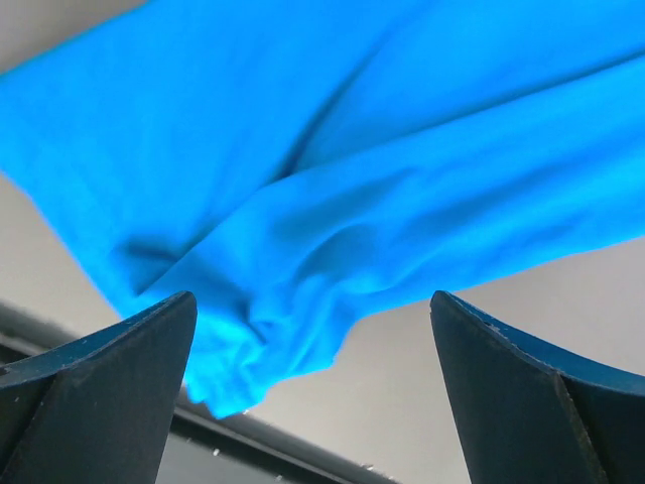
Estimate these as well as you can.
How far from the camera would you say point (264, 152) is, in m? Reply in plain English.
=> Along the camera's viewing axis, point (264, 152) is 0.177 m out.
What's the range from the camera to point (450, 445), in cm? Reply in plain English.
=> From the viewpoint of this photo, point (450, 445) is 29.1 cm away.
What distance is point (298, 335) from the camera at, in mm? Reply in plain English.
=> From where the picture was taken, point (298, 335) is about 201 mm away.
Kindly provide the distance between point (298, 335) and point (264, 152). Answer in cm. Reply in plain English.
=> The direct distance between point (298, 335) and point (264, 152) works out to 9.2 cm.
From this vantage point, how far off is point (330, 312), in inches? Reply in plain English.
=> From where the picture was taken, point (330, 312) is about 7.9 in away.
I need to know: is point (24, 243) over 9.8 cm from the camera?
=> Yes.
